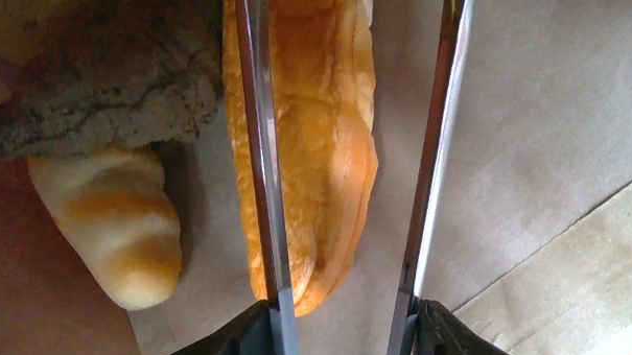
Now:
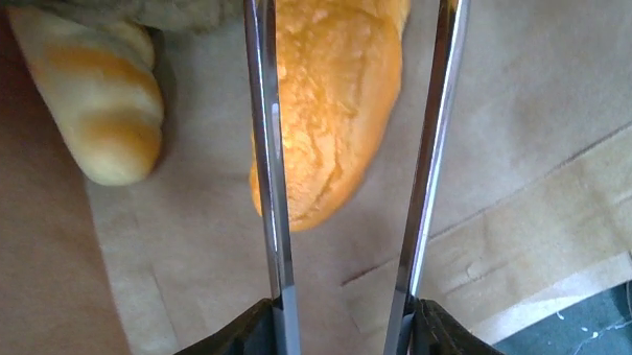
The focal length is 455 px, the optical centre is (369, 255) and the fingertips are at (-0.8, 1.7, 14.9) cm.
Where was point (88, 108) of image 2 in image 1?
[111, 248]
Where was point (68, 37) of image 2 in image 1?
[82, 187]
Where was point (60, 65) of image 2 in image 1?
[80, 214]
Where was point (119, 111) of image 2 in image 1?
[139, 242]
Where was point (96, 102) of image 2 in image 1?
[117, 241]
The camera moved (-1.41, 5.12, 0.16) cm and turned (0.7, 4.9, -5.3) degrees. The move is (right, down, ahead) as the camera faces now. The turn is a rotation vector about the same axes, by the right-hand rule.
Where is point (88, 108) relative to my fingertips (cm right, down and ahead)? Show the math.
Same point in image 1: (111, 248)
Lens distortion: small
With the camera's turn undone = (111, 248) rotated by (-0.7, -4.9, 5.3) degrees = (59, 226)
Disparity in y = 226 − 108 = 118 px
Pixels from centre = 226 − 255 = -29 px
Depth = (focal length × move down − pixels from centre × move ahead) ÷ disparity = (455 × 5.12 − (-29) × 0.16) ÷ 118 = (2329.6 − (-4.64)) ÷ 118 = 2334.24 ÷ 118 = 19.8 cm
Right of the camera ≈ -12.4 cm
Down from the camera ≈ -6.5 cm
From the fingertips = (right, down, depth) − fingertips = (-12.4, -6.5, 19.8) − (-0.8, 1.7, 14.9) = (-11.6, -8.2, 4.9) cm
If I closed now, would that point be between the fingertips? no
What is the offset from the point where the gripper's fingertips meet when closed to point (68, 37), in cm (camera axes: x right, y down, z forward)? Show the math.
Same point in image 1: (82, 187)
Lens distortion: small
With the camera's turn undone = (82, 187) rotated by (-0.7, -4.9, 5.3) degrees = (33, 159)
Disparity in y = 159 − 37 = 122 px
Pixels from centre = 159 − 255 = -96 px
Depth = (focal length × move down − pixels from centre × move ahead) ÷ disparity = (455 × 5.12 − (-96) × 0.16) ÷ 122 = (2329.6 − (-15.36)) ÷ 122 = 2344.96 ÷ 122 = 19.2 cm
Right of the camera ≈ -12.9 cm
Down from the camera ≈ -9.4 cm
From the fingertips = (right, down, depth) − fingertips = (-12.9, -9.4, 19.2) − (-0.8, 1.7, 14.9) = (-12.1, -11.1, 4.3) cm
If I closed now, would that point be between the fingertips? no
